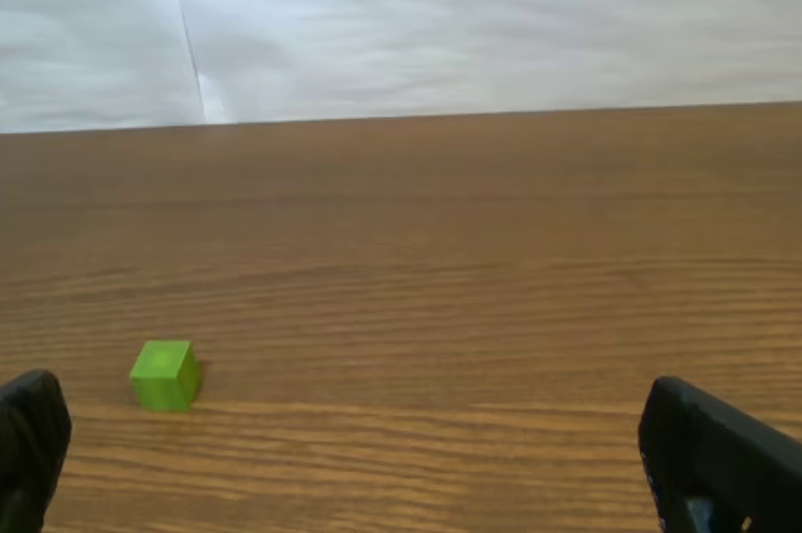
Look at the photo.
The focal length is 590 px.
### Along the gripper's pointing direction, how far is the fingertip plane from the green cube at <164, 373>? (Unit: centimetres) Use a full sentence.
The approach depth from the fingertips to the green cube at <164, 373> is about 13.9 cm.

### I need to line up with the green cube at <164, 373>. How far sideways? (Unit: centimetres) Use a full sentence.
In the left-right direction, the green cube at <164, 373> is displaced from the claw by 10.9 cm left.

